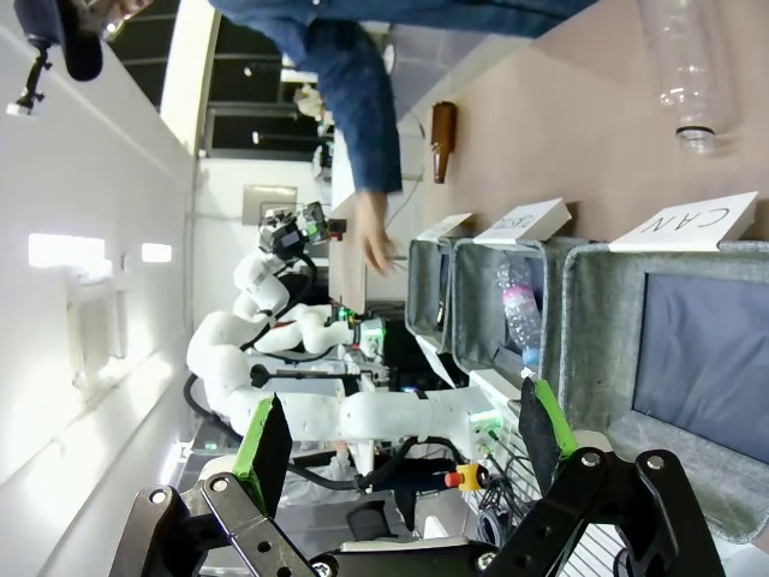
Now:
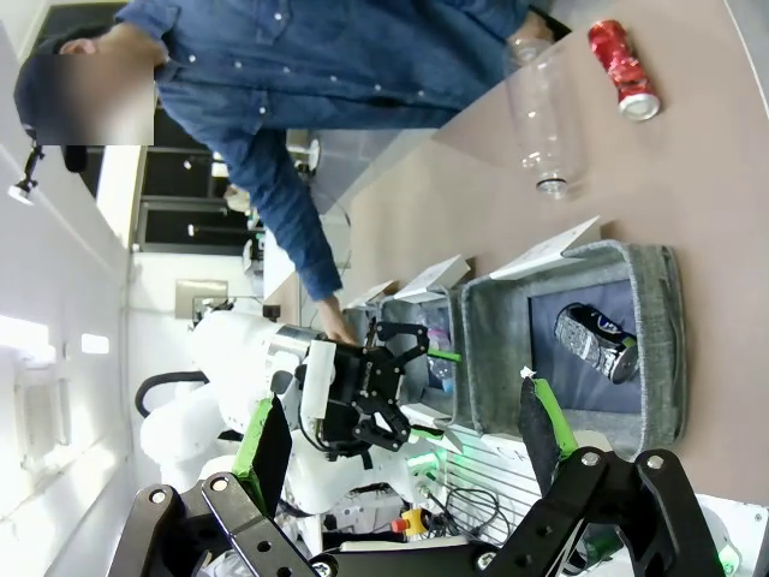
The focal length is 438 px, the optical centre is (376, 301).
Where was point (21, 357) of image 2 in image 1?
[74, 274]
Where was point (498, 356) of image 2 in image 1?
[598, 342]
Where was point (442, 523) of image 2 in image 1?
[499, 488]
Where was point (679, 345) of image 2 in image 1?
out of view
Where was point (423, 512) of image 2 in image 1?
[480, 469]
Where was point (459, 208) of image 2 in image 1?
[560, 137]
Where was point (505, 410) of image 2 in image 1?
[597, 409]
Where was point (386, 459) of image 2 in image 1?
[446, 411]
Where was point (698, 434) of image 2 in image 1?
out of view
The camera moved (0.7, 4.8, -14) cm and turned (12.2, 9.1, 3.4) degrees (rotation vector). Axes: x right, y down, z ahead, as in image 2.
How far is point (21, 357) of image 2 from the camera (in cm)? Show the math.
In image 1: (74, 274)
Lens distortion: too large to triangulate
Depth by eye ≈ 223.1 cm
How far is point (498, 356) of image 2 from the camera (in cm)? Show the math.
In image 1: (598, 342)
Lens distortion: too large to triangulate
Depth by eye ≈ 57.8 cm
